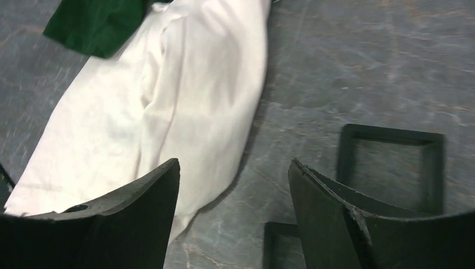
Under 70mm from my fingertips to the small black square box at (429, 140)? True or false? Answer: False
